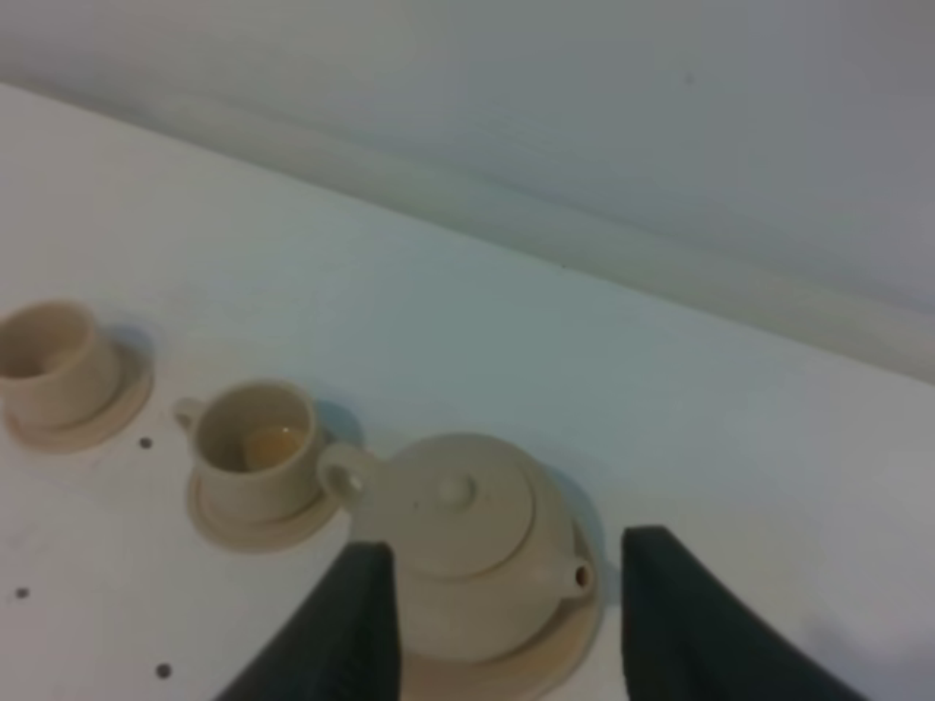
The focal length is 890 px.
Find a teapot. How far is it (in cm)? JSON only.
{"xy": [472, 517], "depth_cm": 31.4}
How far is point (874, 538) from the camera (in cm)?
37.8
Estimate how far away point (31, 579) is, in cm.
38.6
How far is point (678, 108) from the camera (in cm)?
43.8
